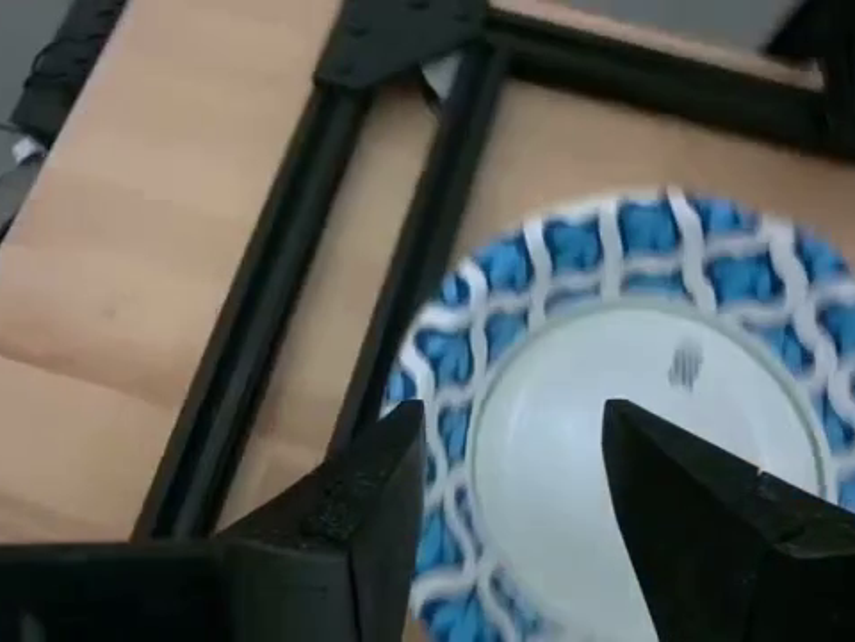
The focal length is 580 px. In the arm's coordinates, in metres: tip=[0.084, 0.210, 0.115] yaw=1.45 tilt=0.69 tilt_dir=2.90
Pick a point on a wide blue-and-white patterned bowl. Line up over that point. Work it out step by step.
Wide blue-and-white patterned bowl: at (692, 373)
Where the gripper would land: (465, 473)
Gap right in the image ≈ 0.091 m
Gap up in the image ≈ 0.040 m
Image right, in the arm's axes = (cos(yaw), sin(yaw)) = (cos(1.45), sin(1.45)) = (0.121, 0.993)
Image up, in the arm's axes = (-sin(yaw), cos(yaw)) = (-0.993, 0.121)
Move = gap right * image right + gap up * image up = 0.091 * (0.121, 0.993) + 0.040 * (-0.993, 0.121) = (-0.029, 0.095) m
Target = tip + move = (0.084, 0.210) + (-0.029, 0.095) = (0.055, 0.305) m
Distance to move = sqrt((-0.029)^2 + 0.095^2) = 0.099 m
Lined up before the move (within 0.02 m)? 0.099 >= 0.02, so no
